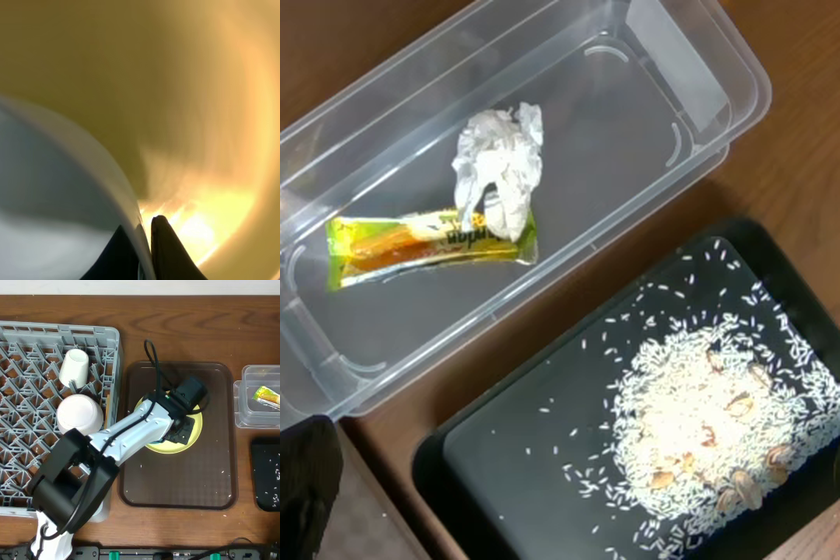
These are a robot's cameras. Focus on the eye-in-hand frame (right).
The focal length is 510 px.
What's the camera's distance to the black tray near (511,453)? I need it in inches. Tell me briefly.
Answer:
Roughly 13.8 inches from the viewpoint.
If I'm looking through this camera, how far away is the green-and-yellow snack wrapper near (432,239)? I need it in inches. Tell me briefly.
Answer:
Somewhere near 12.9 inches.
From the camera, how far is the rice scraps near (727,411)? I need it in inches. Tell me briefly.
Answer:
Approximately 13.6 inches.
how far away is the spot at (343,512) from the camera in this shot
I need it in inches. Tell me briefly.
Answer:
Estimated at 13.8 inches.
